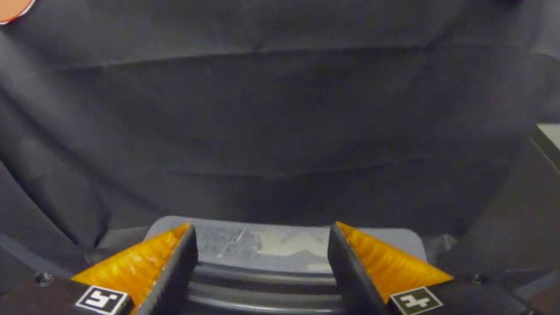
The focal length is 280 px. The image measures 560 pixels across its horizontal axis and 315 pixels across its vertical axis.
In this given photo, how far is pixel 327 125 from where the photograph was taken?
529 millimetres

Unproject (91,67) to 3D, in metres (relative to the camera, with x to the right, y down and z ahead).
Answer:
(-0.380, -0.193, 0.434)

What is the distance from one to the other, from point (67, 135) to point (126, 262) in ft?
2.223

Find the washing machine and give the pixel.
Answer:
(268, 304)

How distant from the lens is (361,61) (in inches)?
16.84

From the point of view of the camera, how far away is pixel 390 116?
50.8 cm

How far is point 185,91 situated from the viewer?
1.571 feet

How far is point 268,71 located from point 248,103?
8.4 cm

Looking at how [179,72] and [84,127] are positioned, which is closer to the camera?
[179,72]

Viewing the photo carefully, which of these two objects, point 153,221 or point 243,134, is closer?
point 243,134

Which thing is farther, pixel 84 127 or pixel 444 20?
pixel 84 127

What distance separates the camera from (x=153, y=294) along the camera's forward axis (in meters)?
0.085

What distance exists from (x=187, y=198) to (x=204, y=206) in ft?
0.171

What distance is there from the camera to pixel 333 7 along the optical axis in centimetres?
36.0

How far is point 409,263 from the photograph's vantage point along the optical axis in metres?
0.108

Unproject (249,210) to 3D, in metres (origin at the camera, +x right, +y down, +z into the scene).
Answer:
(-0.080, 0.165, 0.738)

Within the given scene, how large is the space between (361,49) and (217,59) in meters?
0.241

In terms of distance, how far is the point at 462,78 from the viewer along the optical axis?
43.9 centimetres
